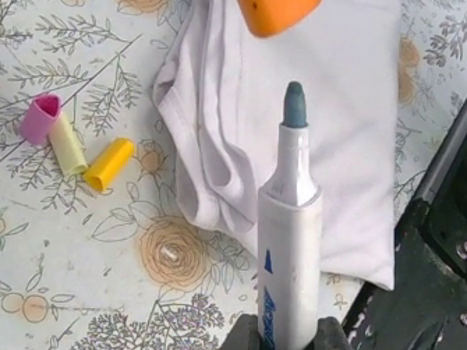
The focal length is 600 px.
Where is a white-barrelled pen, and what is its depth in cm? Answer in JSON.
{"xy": [289, 194], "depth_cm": 10.8}
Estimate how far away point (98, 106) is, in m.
0.32
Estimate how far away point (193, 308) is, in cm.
31.8
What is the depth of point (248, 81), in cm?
35.8
